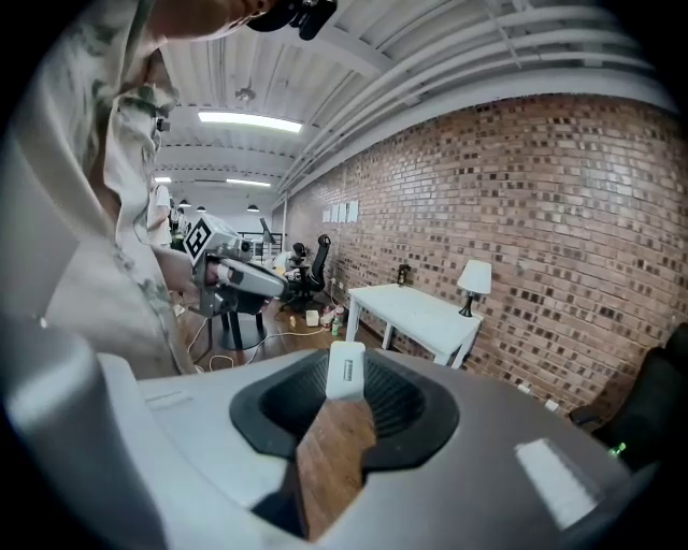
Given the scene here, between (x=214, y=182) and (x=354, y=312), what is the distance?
582.3cm

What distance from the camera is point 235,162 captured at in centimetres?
326.3

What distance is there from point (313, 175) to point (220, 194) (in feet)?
10.56

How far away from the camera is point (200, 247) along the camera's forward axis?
0.18 meters

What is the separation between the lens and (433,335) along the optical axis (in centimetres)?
67.4

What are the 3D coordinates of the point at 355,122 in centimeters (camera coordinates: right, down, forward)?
(10.4, -167.3, 145.6)

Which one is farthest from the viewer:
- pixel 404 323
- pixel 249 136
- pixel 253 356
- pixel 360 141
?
pixel 249 136

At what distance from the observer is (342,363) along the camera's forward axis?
0.10m

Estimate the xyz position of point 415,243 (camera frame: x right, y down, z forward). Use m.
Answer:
(0.599, -0.236, 1.326)

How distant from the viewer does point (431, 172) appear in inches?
44.52

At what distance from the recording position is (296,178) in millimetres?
3685

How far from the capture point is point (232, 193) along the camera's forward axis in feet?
13.61

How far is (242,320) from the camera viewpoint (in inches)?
68.68

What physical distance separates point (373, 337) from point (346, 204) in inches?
71.63

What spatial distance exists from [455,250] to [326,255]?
1451 mm

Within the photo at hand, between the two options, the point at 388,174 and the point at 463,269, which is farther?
the point at 388,174

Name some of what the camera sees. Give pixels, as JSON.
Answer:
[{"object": "small white charger", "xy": [345, 374]}]

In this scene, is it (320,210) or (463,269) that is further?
(320,210)
